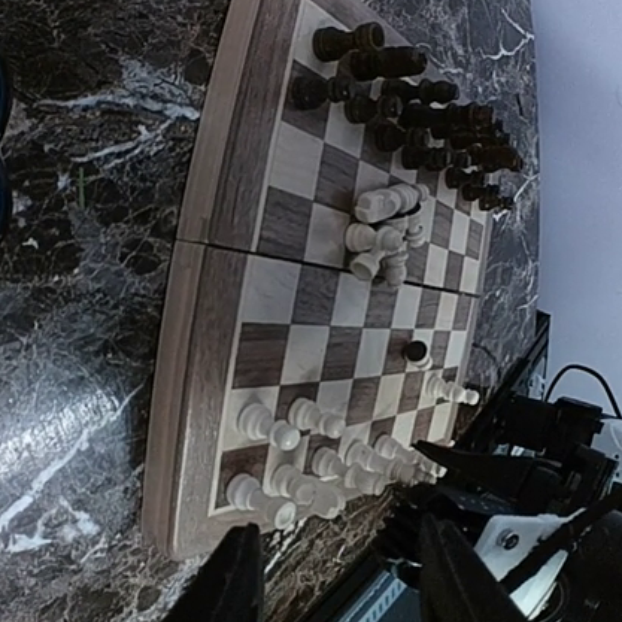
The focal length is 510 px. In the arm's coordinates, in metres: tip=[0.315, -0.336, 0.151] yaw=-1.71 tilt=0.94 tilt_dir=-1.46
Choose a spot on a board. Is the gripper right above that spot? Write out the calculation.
Board: pixel (269, 324)
Where the gripper would land: (54, 377)
Gap right in the picture ≈ 0.092 m
Gap up in the picture ≈ 0.003 m
Picture right, in the arm's axes = (cos(yaw), sin(yaw)) = (cos(-1.71), sin(-1.71)) = (-0.139, -0.990)
Picture up, in the arm's axes = (-sin(yaw), cos(yaw)) = (0.990, -0.139)
Move = gap right × picture right + gap up × picture up = 0.092 × (-0.139, -0.990) + 0.003 × (0.990, -0.139) = (-0.010, -0.091) m
Goal = tip + move = (0.315, -0.336) + (-0.010, -0.091) = (0.305, -0.427) m
Length of the move = √((-0.010)² + (-0.091)²) = 0.092 m
Lined up (within 0.02 m)? 0.092 ≥ 0.02, so no
